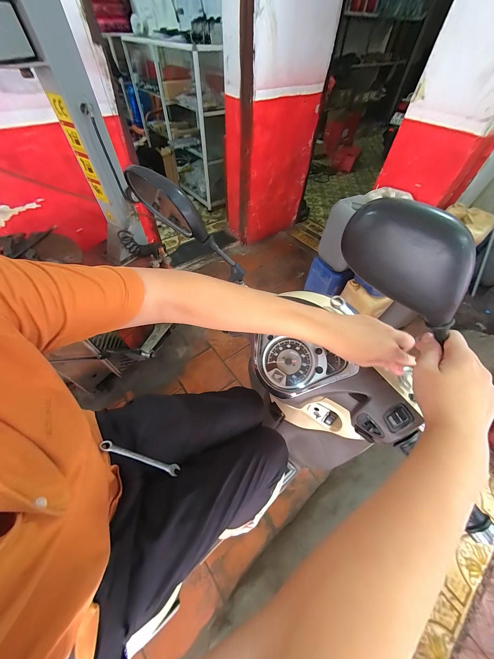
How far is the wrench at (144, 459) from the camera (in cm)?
42.4
